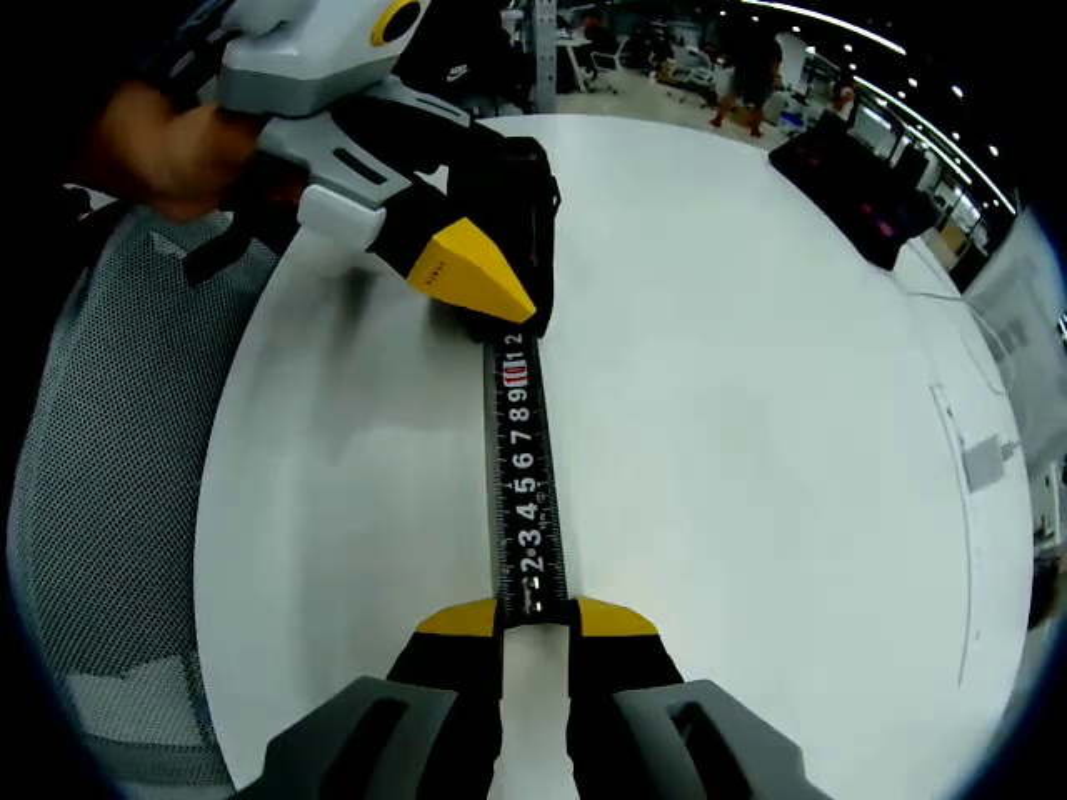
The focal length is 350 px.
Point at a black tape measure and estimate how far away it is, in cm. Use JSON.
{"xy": [524, 512], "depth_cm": 12.0}
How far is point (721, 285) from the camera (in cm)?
18.9
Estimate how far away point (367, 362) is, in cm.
17.1
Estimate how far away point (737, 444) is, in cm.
14.9
